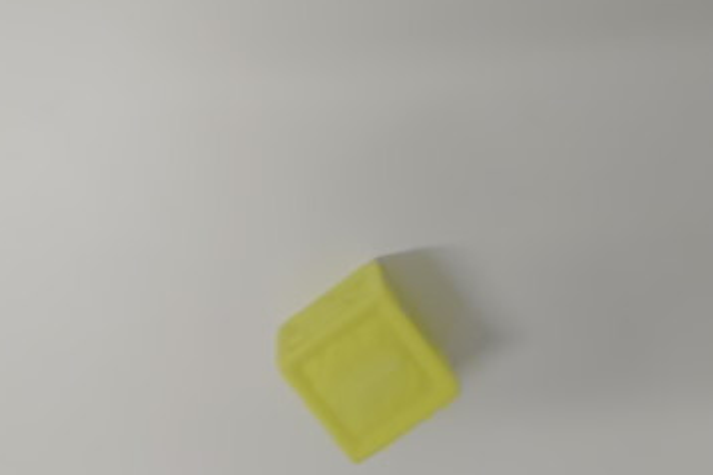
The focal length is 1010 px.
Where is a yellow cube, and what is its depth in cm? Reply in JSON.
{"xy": [356, 360], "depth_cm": 39.9}
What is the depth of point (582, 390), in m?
0.452
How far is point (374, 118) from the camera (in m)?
0.425
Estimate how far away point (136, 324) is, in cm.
45.0
